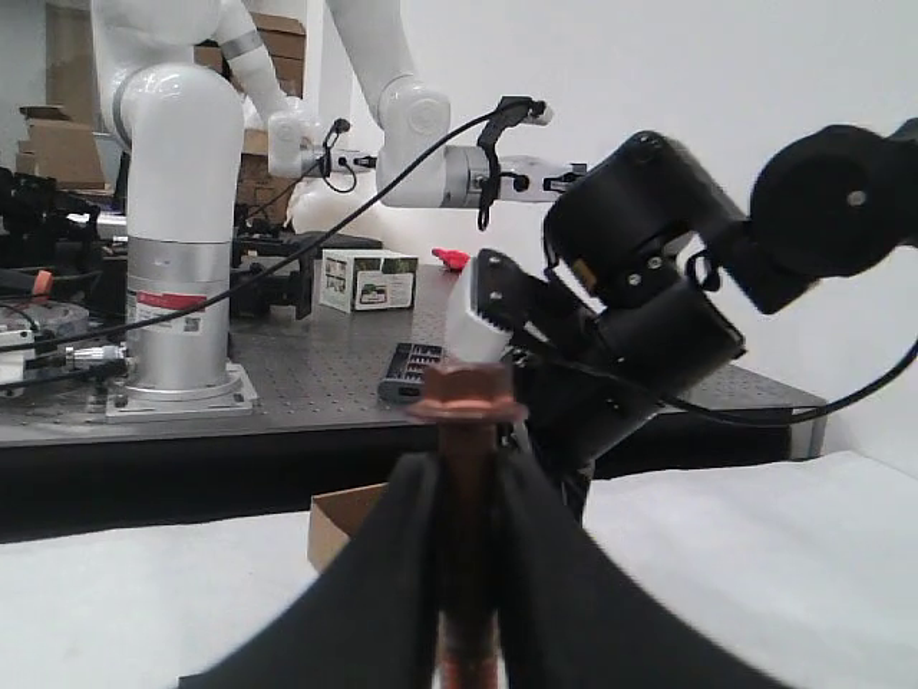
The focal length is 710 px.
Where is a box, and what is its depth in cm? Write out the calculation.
Pixel: (362, 279)
Edge pixels: (369, 250), (369, 309)
Size in pixels = 309 - 250 = 59 px
Real size ≈ 9.8 cm
Depth = focal length * real size / size in pixels = 710 * 9.8 / 59 = 117.9 cm
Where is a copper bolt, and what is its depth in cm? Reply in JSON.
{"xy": [466, 398], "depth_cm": 10.7}
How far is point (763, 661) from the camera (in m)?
0.48
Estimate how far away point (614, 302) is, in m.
0.36
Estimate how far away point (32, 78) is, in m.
3.49
